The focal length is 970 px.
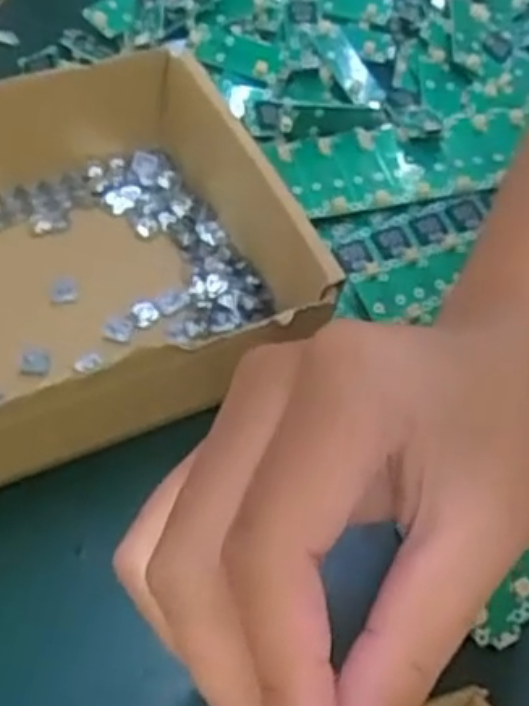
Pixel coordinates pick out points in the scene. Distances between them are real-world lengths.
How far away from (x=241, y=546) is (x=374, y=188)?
265 millimetres

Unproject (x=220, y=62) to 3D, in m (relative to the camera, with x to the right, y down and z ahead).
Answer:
(-0.021, -0.139, 0.457)

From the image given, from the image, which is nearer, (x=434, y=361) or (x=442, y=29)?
(x=434, y=361)

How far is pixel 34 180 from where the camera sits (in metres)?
0.409

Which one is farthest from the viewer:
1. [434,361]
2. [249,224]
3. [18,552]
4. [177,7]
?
[177,7]

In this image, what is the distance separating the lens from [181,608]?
19.1cm

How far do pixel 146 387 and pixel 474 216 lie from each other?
6.89 inches

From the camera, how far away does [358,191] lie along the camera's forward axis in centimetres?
41.3

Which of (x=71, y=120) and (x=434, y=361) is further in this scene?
(x=71, y=120)

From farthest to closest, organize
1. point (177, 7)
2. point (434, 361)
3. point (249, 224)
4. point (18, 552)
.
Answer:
1. point (177, 7)
2. point (249, 224)
3. point (18, 552)
4. point (434, 361)

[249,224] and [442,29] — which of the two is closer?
[249,224]

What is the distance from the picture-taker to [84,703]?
0.307m

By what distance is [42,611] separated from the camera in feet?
1.045

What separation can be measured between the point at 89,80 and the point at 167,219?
6.4 centimetres

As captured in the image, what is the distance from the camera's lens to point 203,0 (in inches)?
18.45

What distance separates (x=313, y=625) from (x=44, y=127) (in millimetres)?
280

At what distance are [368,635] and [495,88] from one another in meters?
0.337

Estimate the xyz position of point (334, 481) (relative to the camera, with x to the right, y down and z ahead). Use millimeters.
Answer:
(13, 24, 182)

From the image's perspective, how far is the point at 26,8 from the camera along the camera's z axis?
1.584 feet

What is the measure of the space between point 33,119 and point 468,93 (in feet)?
0.669

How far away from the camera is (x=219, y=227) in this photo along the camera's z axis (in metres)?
0.399

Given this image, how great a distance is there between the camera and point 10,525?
32.7cm

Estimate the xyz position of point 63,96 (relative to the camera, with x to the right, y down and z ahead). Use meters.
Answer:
(-0.081, -0.104, 0.390)
